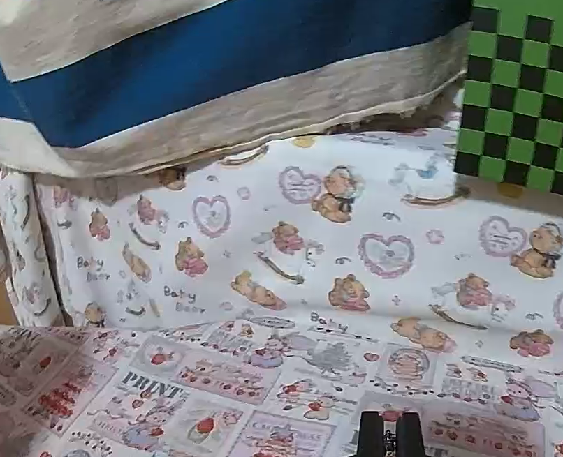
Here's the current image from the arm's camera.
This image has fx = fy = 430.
[request] Which lies at a shorter distance from the camera: the spot at [251, 226] or the spot at [193, 88]?
[reply] The spot at [193, 88]
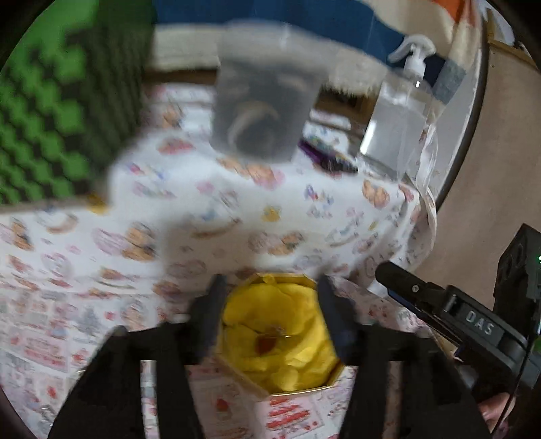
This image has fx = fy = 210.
[request] Which lies at a shorter distance from the camera: the spot at [147, 117] or the spot at [398, 336]?
[reply] The spot at [398, 336]
